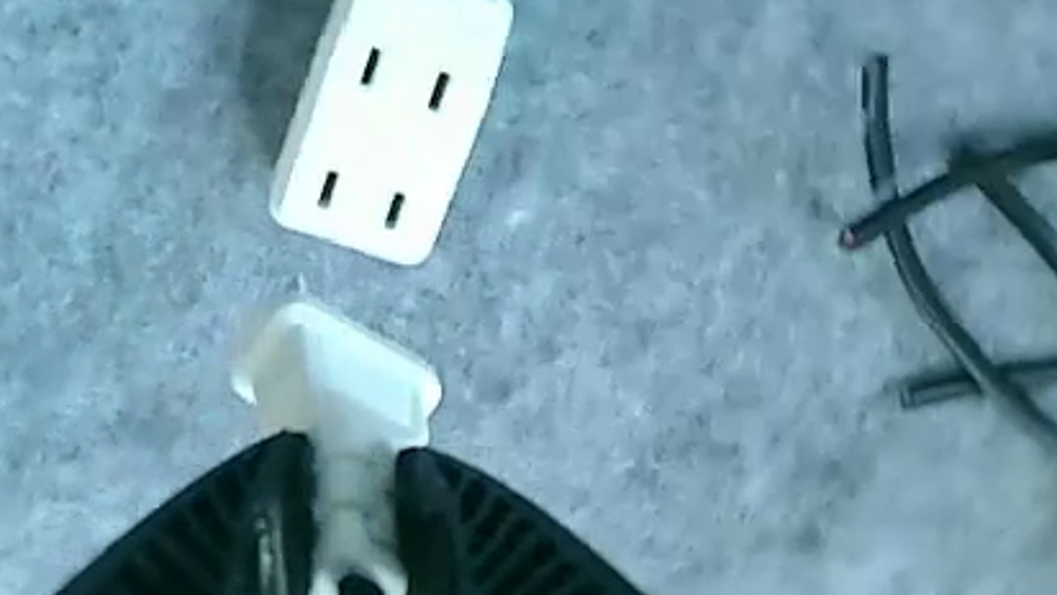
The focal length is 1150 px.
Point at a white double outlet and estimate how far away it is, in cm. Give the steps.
Position in the image: (388, 108)
Edge pixels: (313, 53), (485, 112)
Size in pixels = √((485 − 313)² + (112 − 53)²) = 182 px
Actual size ≈ 3.0 cm
Depth = focal length × actual size ÷ size in pixels = 1150 × 3.0 ÷ 182 = 19.0 cm
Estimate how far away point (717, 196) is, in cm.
21.9
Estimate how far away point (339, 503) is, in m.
0.120
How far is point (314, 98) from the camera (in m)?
0.189
